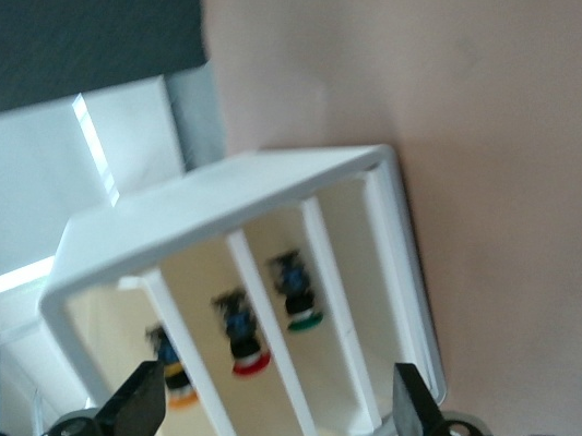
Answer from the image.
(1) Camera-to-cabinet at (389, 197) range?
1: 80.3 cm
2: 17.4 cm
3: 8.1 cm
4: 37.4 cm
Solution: 4: 37.4 cm
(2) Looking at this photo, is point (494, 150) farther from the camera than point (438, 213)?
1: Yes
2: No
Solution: 2: No
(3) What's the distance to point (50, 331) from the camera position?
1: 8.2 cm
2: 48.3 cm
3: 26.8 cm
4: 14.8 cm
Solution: 3: 26.8 cm
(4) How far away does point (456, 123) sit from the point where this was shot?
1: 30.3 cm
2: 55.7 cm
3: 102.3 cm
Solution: 1: 30.3 cm
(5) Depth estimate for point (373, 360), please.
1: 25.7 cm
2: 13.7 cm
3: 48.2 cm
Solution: 3: 48.2 cm
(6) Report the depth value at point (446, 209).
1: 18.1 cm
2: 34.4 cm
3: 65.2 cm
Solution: 2: 34.4 cm
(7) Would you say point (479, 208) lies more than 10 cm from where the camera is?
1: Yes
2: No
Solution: 1: Yes
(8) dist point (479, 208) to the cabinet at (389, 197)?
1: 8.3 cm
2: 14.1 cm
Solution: 1: 8.3 cm
